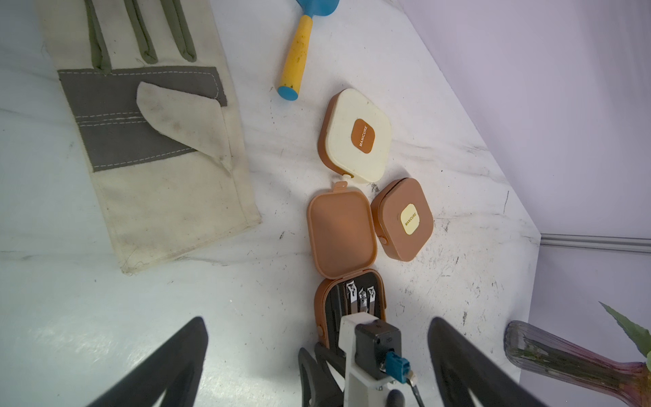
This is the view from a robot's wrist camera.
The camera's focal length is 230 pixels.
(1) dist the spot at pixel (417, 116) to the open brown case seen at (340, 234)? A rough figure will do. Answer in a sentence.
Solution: It's about 27 centimeters.
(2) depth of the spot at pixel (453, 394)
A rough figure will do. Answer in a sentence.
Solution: It's roughly 8 centimeters from the lens.
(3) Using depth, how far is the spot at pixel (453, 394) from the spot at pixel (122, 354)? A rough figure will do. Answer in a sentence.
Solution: The distance is about 25 centimeters.
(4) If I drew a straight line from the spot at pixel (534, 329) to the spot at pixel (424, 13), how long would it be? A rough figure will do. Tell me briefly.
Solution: Just about 72 centimeters.
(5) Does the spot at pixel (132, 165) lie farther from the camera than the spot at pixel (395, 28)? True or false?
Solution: false
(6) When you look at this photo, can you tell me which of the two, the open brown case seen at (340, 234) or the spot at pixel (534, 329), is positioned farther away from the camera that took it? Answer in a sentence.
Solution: That would be the spot at pixel (534, 329).
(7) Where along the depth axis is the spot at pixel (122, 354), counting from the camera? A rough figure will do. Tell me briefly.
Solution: Roughly 20 centimeters from the viewpoint.
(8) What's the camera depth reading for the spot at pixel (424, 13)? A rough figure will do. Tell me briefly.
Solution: Somewhere near 43 centimeters.
